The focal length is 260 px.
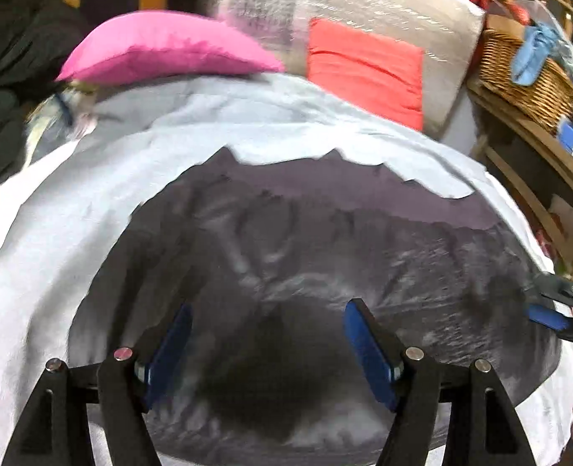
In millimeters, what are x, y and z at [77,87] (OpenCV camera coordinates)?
(-402, -291, 318)

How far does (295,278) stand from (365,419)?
111 mm

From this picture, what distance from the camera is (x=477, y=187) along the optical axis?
1.515ft

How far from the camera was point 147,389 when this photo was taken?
56mm

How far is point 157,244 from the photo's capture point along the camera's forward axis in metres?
0.176

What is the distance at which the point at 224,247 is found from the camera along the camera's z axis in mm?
188

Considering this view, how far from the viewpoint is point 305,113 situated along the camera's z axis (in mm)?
466

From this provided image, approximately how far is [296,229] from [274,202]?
4.2cm

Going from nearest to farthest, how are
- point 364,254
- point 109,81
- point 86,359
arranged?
1. point 86,359
2. point 364,254
3. point 109,81

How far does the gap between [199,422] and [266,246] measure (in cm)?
13.5

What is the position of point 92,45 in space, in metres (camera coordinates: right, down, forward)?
(-0.292, -0.296, 0.229)

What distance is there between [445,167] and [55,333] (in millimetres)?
663

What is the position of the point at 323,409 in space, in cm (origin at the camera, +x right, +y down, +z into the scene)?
(2.4, 10.5, 12.7)

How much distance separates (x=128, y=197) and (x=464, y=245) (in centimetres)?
38.3

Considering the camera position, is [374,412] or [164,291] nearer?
[374,412]

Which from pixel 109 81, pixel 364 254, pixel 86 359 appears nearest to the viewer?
pixel 86 359

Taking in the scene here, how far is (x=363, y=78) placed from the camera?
0.623 m

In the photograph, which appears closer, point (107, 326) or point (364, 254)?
point (107, 326)

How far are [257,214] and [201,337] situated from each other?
11.6 centimetres

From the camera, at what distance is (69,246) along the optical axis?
0.185 meters

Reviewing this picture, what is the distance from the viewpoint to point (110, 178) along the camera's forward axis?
267 millimetres

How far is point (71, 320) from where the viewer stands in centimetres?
13.7

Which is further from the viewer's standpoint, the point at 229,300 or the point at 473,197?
the point at 473,197
